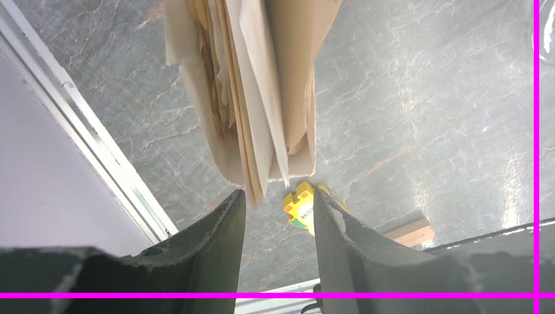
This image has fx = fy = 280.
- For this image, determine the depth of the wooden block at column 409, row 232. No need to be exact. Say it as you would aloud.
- three hundred fifty millimetres
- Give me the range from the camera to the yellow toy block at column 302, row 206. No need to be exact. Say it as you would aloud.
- three hundred seventeen millimetres
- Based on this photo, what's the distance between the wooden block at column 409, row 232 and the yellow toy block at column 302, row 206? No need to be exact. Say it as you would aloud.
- one hundred forty-four millimetres
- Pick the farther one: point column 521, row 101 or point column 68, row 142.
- point column 68, row 142
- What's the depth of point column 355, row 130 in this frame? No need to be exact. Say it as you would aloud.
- two hundred ninety-four millimetres
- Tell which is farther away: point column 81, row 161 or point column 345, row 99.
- point column 81, row 161
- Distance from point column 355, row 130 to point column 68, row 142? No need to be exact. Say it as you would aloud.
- three hundred thirty-five millimetres
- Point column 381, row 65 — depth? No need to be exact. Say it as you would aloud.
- two hundred sixty-two millimetres
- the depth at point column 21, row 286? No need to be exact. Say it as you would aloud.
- thirty-one millimetres
